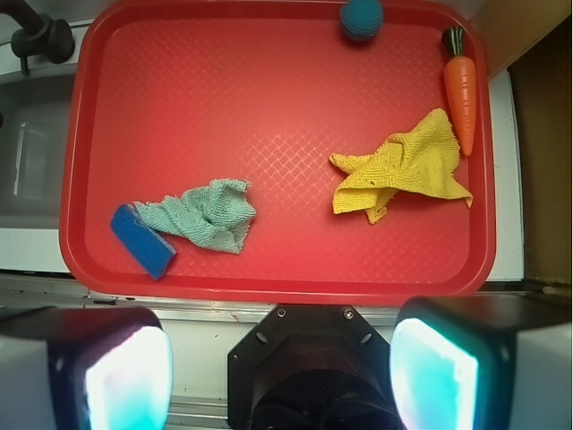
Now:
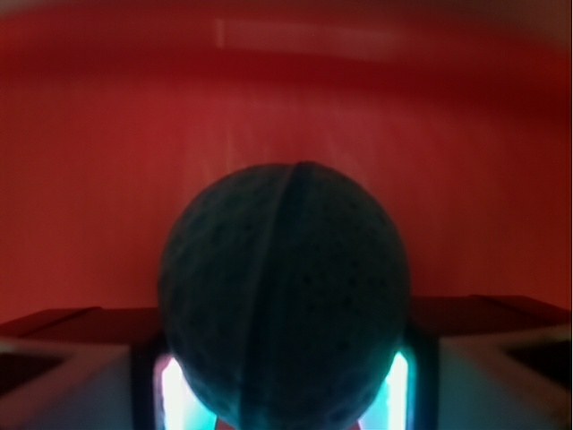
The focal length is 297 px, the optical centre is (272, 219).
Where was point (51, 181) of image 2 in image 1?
[249, 44]
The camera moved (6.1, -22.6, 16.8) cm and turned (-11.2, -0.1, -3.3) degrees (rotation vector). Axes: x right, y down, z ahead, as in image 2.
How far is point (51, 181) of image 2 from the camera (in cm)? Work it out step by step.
Match in image 1: (249, 44)
Lens distortion: too large to triangulate
Estimated depth ≈ 9.2 cm
